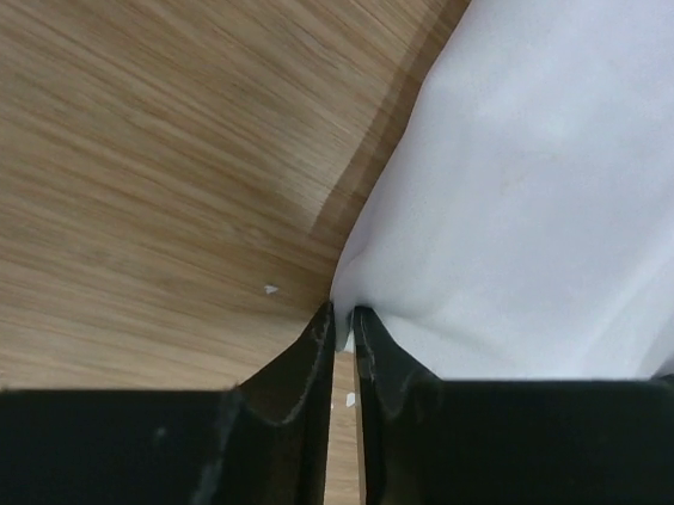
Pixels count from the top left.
Of the spot at pixel column 555, row 160 and the spot at pixel column 133, row 37, nearest the camera position is the spot at pixel column 133, row 37.
Relative to the camera, the spot at pixel column 61, row 143 sits at a depth of 10.3 centimeters.
The camera sees the spot at pixel column 647, row 364 at a depth of 21.5 centimeters.
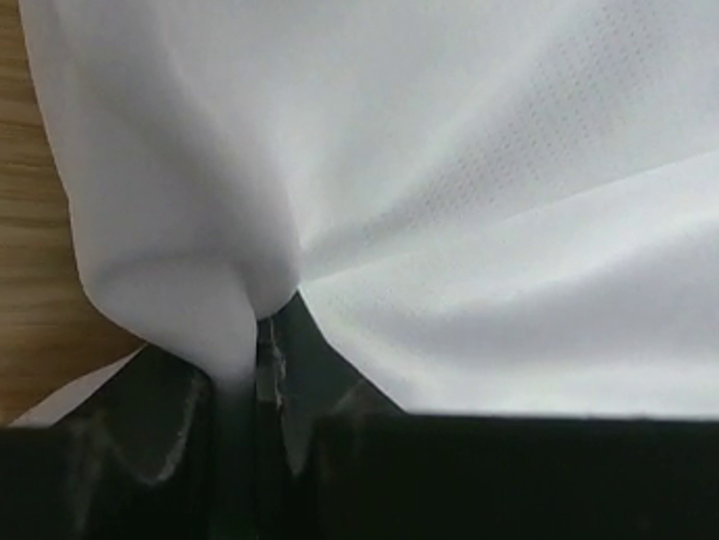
Of the spot at pixel column 428, row 428 and the spot at pixel column 294, row 128, nearest the camera position is the spot at pixel column 428, row 428.
Relative to the camera, the spot at pixel column 580, row 230 sits at a depth of 17.5 centimeters.
The camera sees the spot at pixel column 569, row 330 at a depth of 18.6 centimeters.
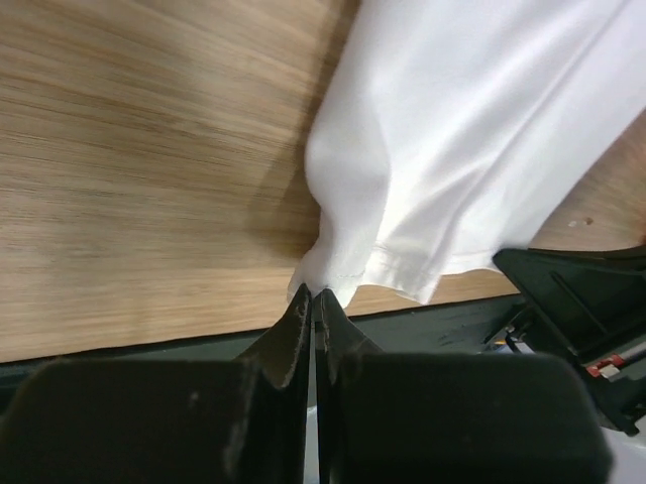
Of the spot at pixel column 355, row 40 and the spot at pixel column 530, row 143, nearest the camera position is the spot at pixel column 355, row 40.
Relative to the camera, the spot at pixel column 73, row 222 sits at a depth of 10.6 centimeters.
The camera sees the spot at pixel column 378, row 269 at a depth of 20.2 centimeters.
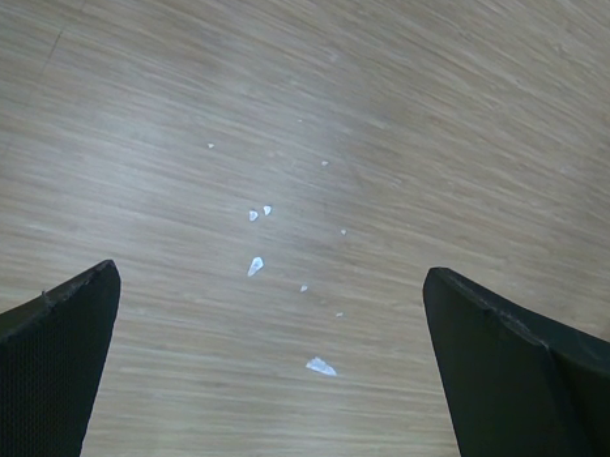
Of the spot at pixel column 93, row 231 and the spot at pixel column 315, row 391, nearest the camera position is the spot at pixel column 93, row 231.
Relative to the camera, the spot at pixel column 321, row 16 sits at a depth of 31.2 centimeters.
The camera sees the spot at pixel column 34, row 268 at a depth of 31.6 centimeters.
